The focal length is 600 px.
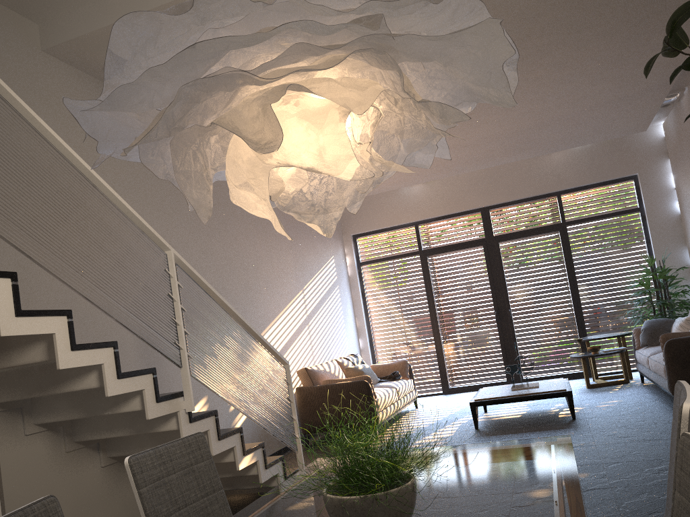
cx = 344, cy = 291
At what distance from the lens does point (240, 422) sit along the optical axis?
5.97 m

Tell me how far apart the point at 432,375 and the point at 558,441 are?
312 inches

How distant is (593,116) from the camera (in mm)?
7462

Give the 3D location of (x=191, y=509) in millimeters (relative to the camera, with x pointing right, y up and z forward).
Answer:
(-543, -775, 2112)

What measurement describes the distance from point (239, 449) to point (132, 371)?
1213mm

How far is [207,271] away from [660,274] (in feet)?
19.8

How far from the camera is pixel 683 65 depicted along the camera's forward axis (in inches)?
149

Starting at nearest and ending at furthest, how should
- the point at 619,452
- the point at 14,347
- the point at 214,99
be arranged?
the point at 214,99, the point at 14,347, the point at 619,452

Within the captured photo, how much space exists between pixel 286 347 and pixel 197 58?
20.5 feet

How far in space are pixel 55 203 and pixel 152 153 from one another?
1617 mm

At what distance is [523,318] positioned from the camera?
9.50m

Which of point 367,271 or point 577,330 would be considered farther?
point 367,271

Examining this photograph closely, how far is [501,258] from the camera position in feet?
31.3

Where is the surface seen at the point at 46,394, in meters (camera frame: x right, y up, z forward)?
(-1.61, -0.56, 3.22)

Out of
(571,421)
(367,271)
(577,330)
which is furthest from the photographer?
(367,271)

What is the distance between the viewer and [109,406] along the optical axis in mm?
3447

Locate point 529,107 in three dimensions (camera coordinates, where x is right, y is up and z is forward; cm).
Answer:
(209, 208, 673)

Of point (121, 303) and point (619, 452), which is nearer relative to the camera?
point (121, 303)

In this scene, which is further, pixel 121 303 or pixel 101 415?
pixel 101 415

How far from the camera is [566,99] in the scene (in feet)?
21.9

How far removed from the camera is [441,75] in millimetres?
1505

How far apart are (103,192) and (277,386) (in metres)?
2.14

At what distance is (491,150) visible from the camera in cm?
826
